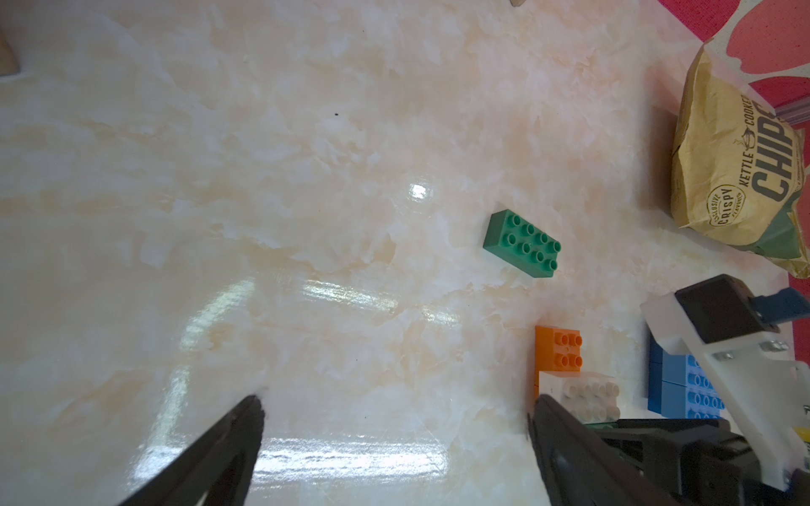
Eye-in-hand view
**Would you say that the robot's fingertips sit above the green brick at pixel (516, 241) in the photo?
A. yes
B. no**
B. no

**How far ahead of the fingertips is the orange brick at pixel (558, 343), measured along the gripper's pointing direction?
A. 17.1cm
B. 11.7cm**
B. 11.7cm

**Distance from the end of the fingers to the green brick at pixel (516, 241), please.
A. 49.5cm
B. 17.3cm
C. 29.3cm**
B. 17.3cm

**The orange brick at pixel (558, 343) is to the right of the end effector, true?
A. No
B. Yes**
B. Yes

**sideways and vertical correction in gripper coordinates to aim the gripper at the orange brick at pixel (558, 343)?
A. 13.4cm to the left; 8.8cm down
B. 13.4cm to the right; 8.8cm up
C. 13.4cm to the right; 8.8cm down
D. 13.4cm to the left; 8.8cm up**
C. 13.4cm to the right; 8.8cm down

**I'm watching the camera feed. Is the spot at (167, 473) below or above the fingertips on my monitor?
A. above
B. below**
B. below

